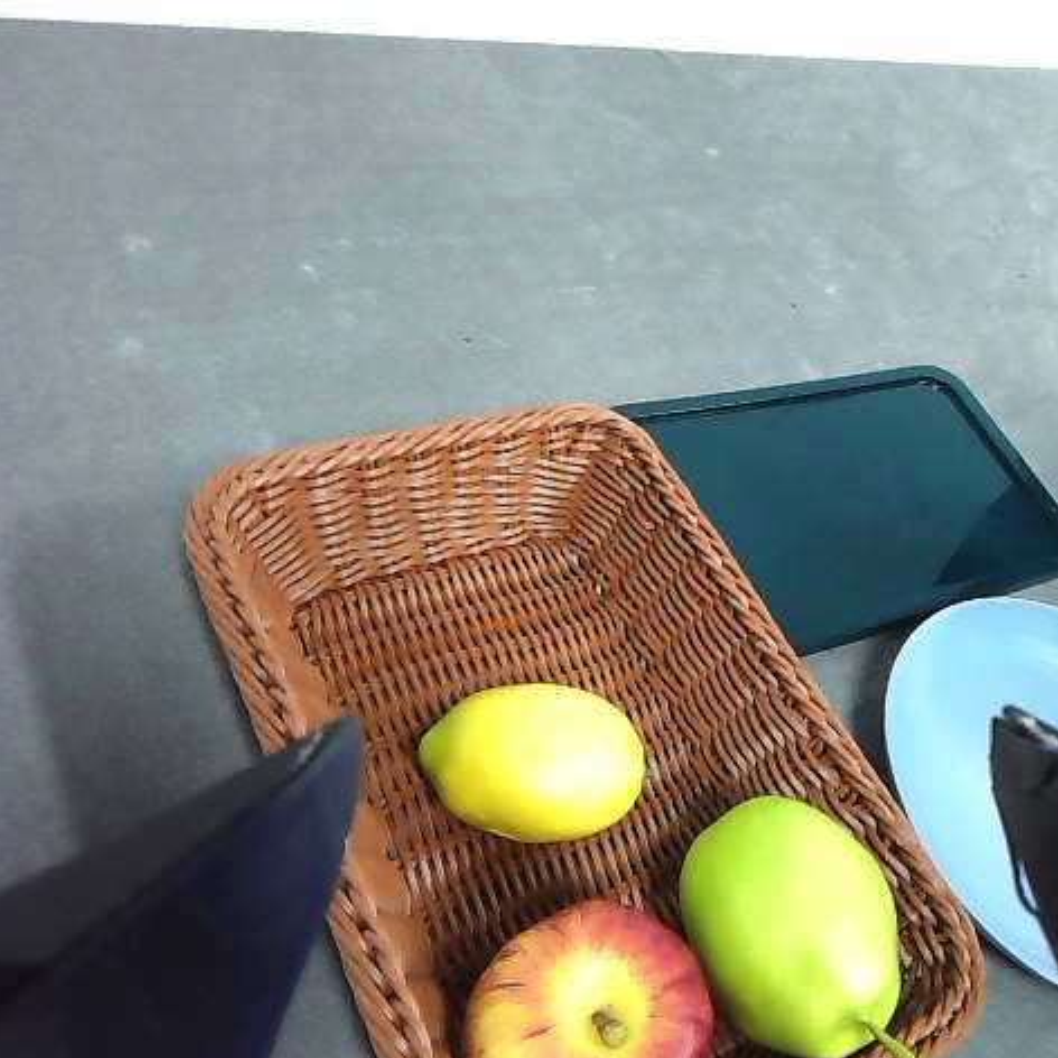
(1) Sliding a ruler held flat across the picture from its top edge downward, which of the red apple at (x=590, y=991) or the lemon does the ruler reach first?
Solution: The lemon
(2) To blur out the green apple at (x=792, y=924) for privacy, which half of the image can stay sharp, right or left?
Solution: Left
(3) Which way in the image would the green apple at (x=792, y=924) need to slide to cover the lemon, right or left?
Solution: Left
